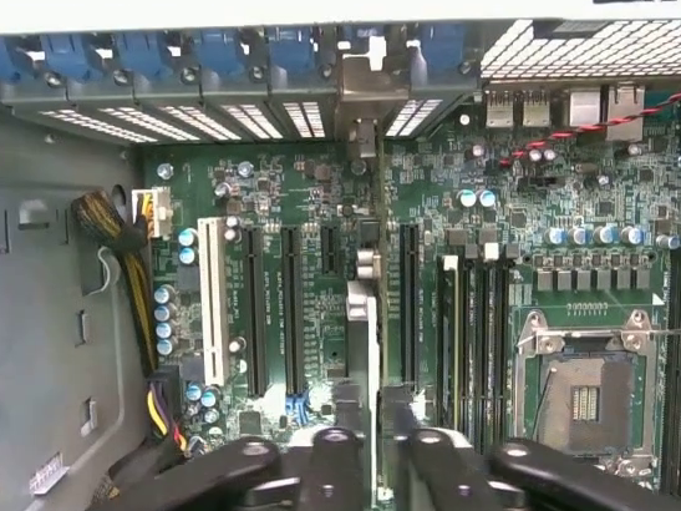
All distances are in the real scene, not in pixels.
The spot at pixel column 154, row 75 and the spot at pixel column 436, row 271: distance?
About 0.169 meters
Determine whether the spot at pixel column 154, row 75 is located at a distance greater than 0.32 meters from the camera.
No
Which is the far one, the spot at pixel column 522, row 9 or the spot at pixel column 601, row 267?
The spot at pixel column 601, row 267
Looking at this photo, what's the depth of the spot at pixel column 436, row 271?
About 0.259 meters
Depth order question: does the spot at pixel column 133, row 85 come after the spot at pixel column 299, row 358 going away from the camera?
No
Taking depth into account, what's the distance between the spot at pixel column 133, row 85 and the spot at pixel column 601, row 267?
About 0.237 meters
